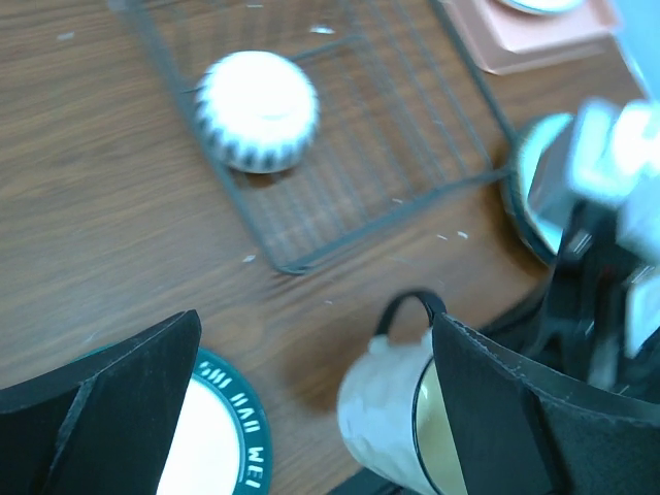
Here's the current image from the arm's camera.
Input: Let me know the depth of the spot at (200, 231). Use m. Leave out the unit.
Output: 0.379
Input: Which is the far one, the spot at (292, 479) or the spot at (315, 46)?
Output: spot at (315, 46)
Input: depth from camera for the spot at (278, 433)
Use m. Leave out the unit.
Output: 0.366
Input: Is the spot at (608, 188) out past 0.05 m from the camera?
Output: yep
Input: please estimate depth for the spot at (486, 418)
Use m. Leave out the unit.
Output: 0.095
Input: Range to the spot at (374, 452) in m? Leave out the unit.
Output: 0.240
